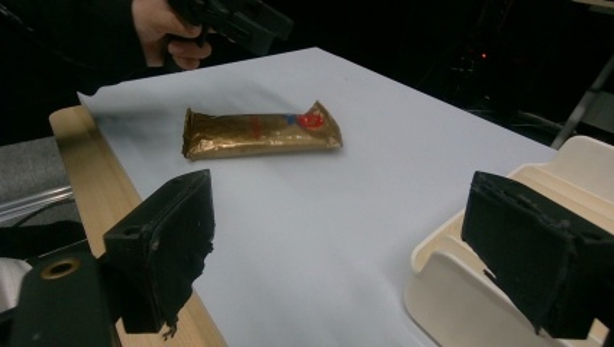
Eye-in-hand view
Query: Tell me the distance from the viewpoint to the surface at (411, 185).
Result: 0.366 meters
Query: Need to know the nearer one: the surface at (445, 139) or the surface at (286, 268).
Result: the surface at (286, 268)
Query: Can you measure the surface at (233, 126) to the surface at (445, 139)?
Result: 0.298 meters
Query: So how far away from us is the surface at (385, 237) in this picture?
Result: 0.301 meters
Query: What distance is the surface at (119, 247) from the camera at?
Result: 0.061 meters
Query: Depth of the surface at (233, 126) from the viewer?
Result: 0.394 meters
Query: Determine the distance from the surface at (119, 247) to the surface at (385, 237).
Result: 0.269 meters
